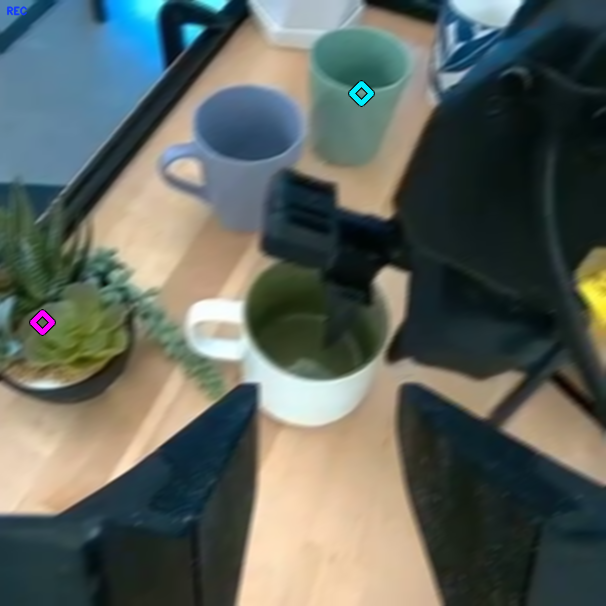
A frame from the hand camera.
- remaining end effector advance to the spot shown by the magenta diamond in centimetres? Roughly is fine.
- Looks like 23 cm.
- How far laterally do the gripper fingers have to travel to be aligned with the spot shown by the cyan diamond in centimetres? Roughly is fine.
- Best guess: 6 cm to the right.
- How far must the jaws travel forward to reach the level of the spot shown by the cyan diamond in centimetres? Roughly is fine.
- 39 cm more.
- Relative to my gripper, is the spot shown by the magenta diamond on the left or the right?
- Left, I think.
